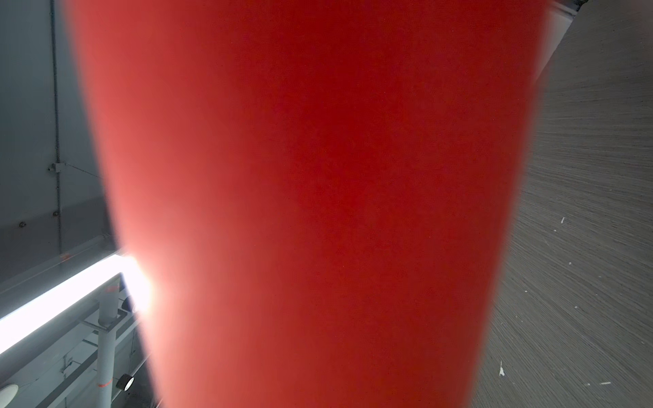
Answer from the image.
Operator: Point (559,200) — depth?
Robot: 376 mm
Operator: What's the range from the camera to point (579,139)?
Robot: 379 mm
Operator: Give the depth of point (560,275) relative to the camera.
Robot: 341 mm
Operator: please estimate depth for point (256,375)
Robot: 76 mm
